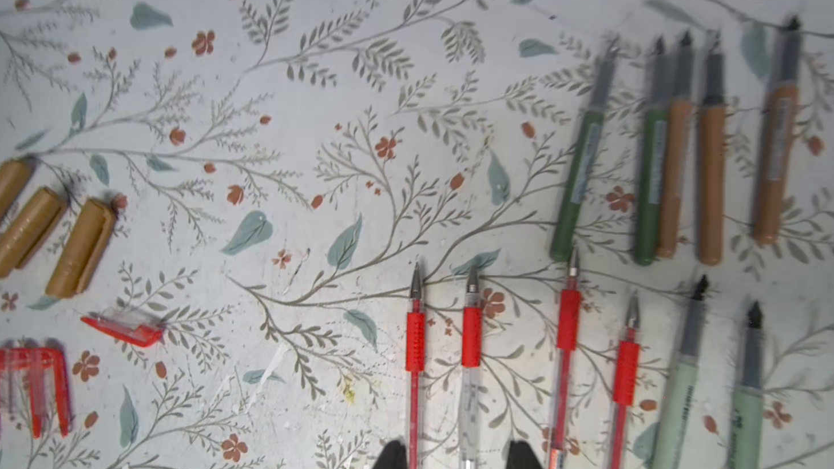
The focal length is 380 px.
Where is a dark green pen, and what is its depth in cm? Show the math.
Location: (588, 141)
Opposite edges: (556, 261), (614, 39)
Size in the image = √((614 − 556)² + (261 − 39)²) = 229 px
Real size ≈ 13.0 cm
Distance from the camera = focal length × real size ÷ size in the image = 380 × 13.0 ÷ 229 = 21.6 cm
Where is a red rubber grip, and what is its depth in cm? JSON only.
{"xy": [473, 315], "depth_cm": 20.7}
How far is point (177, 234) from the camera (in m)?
0.236
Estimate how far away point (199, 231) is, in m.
0.235
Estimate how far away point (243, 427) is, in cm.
21.7
